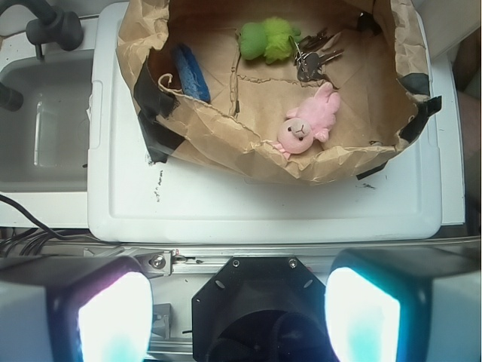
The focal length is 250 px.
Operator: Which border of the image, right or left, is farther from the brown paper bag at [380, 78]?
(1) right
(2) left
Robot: (2) left
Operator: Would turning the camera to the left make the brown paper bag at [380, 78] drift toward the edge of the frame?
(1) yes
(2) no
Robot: (1) yes
